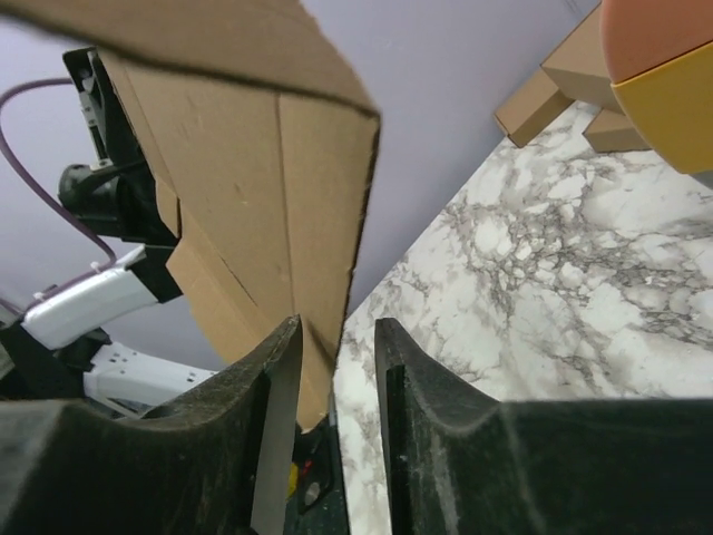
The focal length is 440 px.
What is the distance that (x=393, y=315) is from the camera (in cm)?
71.4

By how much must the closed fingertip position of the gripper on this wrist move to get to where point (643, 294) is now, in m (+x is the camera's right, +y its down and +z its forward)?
(0.247, 0.003, 0.217)

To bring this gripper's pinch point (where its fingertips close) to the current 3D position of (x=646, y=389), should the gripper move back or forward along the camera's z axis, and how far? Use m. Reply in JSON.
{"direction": "forward", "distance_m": 0.168}

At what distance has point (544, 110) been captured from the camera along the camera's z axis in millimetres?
665

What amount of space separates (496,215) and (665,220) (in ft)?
0.855

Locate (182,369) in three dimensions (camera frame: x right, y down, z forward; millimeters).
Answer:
(-244, 138, 604)

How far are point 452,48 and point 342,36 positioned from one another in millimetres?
193

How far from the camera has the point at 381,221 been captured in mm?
849

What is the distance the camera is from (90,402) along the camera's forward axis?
1.905ft

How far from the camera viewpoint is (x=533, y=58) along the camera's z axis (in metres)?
0.778

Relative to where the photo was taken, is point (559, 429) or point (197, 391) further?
point (197, 391)

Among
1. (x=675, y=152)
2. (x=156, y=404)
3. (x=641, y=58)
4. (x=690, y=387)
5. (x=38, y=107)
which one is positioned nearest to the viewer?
(x=641, y=58)

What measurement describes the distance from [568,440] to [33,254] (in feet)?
2.974

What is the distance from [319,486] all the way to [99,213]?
0.429 m

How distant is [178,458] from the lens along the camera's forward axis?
4.8 cm

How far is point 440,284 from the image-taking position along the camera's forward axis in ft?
2.139

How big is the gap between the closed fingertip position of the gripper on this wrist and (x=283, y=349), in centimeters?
3.9

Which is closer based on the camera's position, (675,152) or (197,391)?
(197,391)

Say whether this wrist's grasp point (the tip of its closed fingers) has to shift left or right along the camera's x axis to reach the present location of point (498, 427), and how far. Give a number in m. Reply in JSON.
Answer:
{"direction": "right", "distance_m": 0.017}

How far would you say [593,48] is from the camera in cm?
49.0

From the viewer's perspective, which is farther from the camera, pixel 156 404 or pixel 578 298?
pixel 156 404

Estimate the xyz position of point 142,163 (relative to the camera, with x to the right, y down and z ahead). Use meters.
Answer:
(-0.178, -0.087, 0.358)

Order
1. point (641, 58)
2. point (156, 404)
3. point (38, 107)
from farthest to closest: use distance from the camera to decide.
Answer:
1. point (38, 107)
2. point (156, 404)
3. point (641, 58)

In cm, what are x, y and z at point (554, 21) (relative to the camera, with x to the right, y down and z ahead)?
(34.3, -43.5, 76.1)

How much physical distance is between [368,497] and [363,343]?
11.09 inches

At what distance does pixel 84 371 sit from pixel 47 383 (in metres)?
0.043

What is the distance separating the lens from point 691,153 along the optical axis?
265 mm
